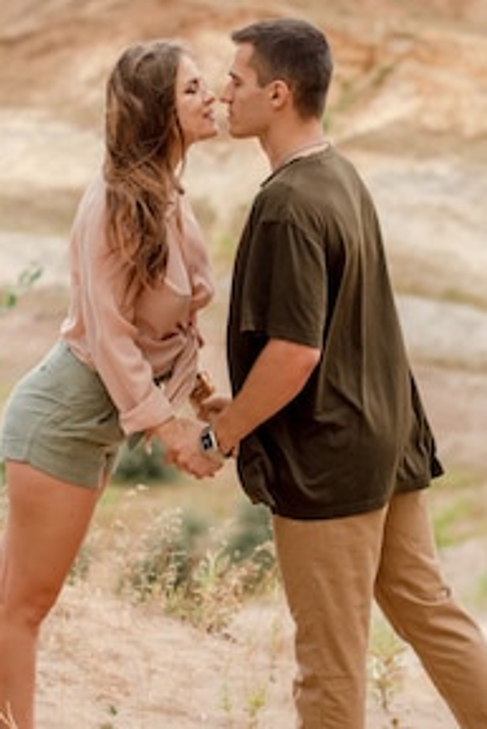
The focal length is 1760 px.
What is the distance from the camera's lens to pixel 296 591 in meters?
3.90

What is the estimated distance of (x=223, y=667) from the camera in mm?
5805

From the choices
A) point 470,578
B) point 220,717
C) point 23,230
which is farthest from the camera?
point 23,230

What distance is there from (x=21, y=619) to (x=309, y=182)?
1.17 metres

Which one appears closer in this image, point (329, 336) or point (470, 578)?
point (329, 336)

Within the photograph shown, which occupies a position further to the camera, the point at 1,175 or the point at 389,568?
the point at 1,175

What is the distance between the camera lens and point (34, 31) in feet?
108

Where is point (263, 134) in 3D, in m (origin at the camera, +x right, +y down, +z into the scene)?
(0.04, -0.49, 3.77)

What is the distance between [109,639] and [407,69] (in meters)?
23.9

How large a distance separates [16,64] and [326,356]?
2967cm

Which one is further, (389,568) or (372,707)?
(372,707)

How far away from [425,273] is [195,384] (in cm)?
2069

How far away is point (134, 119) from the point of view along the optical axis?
144 inches

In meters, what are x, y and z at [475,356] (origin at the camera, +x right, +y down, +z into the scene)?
(2.97, -0.10, 22.56)

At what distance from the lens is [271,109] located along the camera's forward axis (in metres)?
3.71

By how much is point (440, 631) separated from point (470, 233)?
2126 centimetres

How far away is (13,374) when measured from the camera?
22325 mm

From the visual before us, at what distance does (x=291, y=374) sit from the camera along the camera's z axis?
3.64 metres

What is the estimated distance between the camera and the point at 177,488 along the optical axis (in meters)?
19.9

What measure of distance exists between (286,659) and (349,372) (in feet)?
8.31

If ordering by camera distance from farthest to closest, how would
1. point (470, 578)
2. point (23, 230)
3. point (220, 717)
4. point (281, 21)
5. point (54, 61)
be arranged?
point (54, 61)
point (23, 230)
point (470, 578)
point (220, 717)
point (281, 21)

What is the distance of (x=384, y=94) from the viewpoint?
1124 inches

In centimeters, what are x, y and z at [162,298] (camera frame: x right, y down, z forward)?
(-17, -14, 374)
